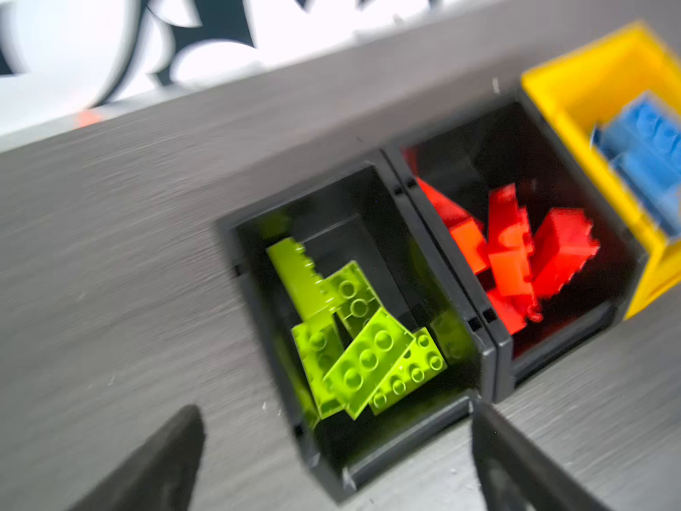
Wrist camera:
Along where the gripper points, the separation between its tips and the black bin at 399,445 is 5.4 cm.
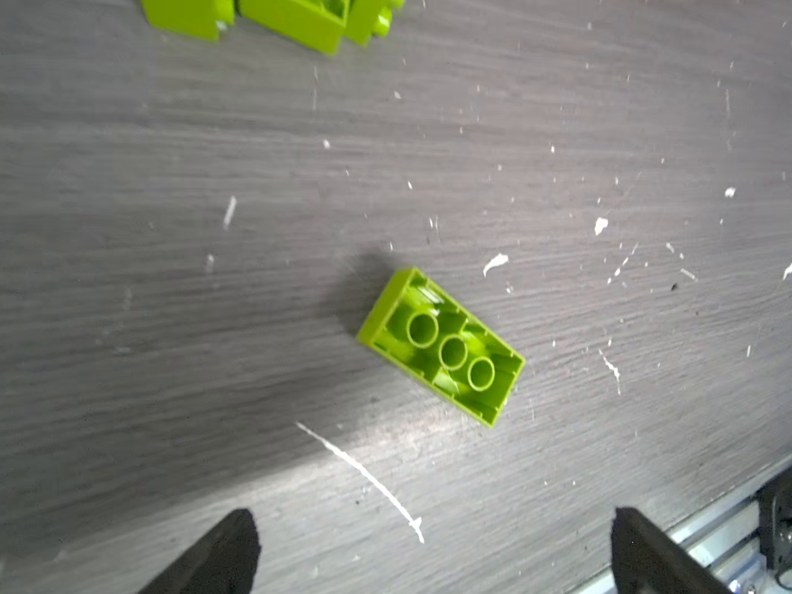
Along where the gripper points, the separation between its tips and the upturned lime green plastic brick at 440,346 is 6.0 cm.
